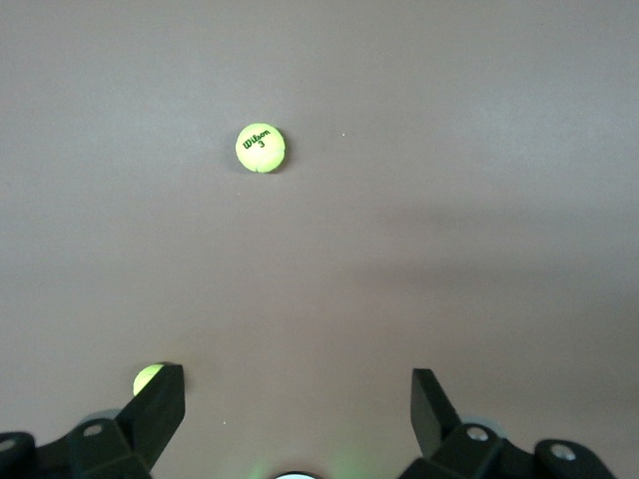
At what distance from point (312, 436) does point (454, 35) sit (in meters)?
0.689

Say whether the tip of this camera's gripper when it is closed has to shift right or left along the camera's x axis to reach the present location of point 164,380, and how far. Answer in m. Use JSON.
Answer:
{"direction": "left", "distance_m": 0.049}

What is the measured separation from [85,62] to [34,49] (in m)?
0.073

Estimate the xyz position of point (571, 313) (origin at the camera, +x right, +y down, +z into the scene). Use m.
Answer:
(0.414, 0.117, 0.638)

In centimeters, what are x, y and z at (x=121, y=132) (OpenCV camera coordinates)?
(-30.5, -16.9, 58.1)

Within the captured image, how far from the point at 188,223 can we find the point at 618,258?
0.692 meters

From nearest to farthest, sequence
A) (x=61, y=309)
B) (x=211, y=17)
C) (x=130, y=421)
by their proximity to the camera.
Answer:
(x=130, y=421) < (x=211, y=17) < (x=61, y=309)

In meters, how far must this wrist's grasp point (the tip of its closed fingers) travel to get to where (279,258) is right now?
0.461

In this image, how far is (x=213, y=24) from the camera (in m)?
0.552

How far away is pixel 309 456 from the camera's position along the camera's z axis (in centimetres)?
69.1

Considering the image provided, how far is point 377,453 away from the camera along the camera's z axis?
0.690 metres

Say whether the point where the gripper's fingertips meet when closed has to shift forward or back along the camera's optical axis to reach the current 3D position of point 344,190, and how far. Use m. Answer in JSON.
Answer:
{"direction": "forward", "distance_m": 0.434}

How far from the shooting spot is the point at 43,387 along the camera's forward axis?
2.179 feet

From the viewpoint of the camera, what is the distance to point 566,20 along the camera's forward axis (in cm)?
55.1

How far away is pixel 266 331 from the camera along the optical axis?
2.111 feet

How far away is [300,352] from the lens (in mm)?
651

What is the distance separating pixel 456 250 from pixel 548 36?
0.337 meters

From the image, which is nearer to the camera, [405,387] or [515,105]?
[515,105]

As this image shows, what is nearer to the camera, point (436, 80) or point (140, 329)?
point (436, 80)

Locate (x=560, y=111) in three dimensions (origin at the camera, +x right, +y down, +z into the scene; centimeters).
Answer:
(35.7, -19.9, 57.5)

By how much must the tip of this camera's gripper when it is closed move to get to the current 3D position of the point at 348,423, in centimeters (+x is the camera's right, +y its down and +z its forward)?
(5.6, 25.4, 51.3)

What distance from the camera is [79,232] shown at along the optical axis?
2.003ft

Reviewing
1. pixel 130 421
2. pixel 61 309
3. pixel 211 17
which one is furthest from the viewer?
pixel 61 309

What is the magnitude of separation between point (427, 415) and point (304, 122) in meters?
0.515

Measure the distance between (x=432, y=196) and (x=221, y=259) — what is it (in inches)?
13.72

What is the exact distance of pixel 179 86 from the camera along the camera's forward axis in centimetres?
56.8
